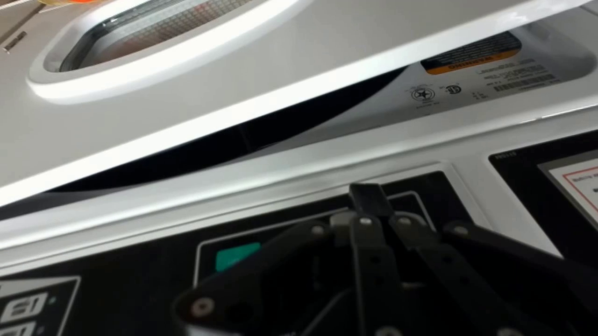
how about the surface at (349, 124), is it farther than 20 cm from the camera yes
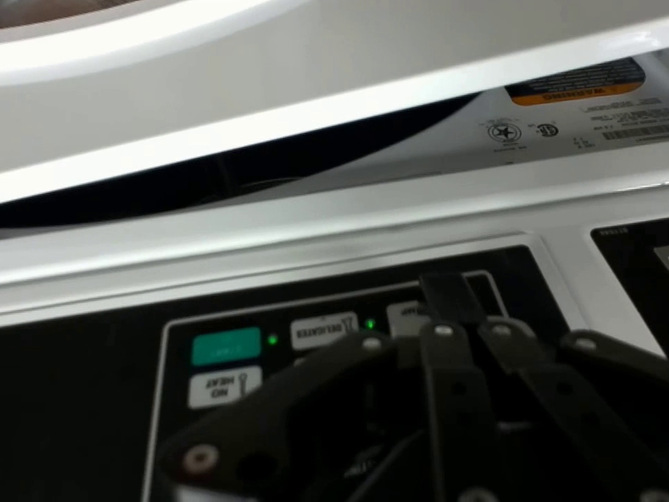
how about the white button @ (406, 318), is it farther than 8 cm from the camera yes
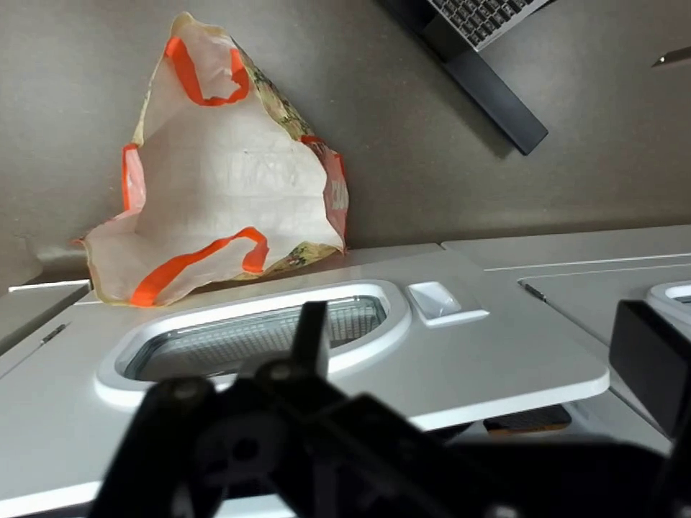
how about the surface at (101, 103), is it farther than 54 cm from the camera yes
